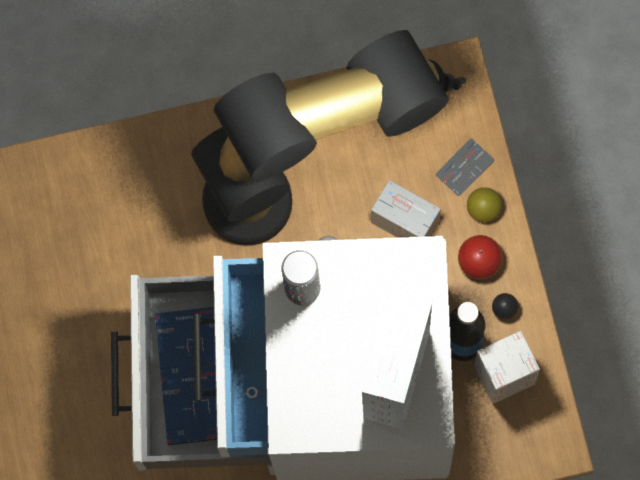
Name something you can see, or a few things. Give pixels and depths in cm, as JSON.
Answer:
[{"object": "card", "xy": [465, 167], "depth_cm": 376.8}, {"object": "ball", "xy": [505, 306], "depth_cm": 366.9}]

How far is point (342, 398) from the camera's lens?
3366 mm

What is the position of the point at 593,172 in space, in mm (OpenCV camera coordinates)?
(519, -128, 4415)

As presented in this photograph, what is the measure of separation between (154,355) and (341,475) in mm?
342

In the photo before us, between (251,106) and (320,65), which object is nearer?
(251,106)

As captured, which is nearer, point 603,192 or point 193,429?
point 193,429

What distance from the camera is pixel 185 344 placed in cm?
357.8

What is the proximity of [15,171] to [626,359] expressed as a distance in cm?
123.9

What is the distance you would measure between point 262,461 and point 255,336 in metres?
0.192

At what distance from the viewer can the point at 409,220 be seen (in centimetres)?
366.4

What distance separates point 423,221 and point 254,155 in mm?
390

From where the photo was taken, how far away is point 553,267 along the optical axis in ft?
14.348

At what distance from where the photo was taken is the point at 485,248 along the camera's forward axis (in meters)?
3.669

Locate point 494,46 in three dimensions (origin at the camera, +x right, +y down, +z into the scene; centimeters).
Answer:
(33.6, -37.2, 448.1)

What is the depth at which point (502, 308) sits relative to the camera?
3.670 meters

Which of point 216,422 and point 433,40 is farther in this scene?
point 433,40

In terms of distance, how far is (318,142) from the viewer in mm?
3786

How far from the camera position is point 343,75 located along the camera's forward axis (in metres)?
3.438
